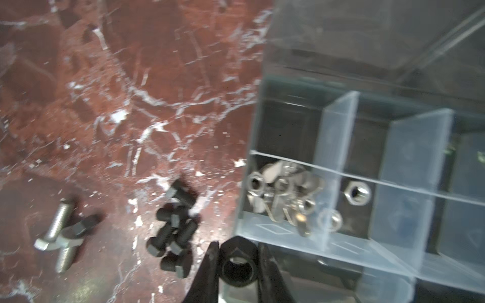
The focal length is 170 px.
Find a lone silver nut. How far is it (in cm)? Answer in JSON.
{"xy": [356, 193], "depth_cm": 18.9}
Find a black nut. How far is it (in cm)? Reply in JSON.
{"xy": [238, 265], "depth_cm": 8.8}
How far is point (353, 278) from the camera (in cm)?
19.4
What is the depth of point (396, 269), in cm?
13.7
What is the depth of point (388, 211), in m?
0.17
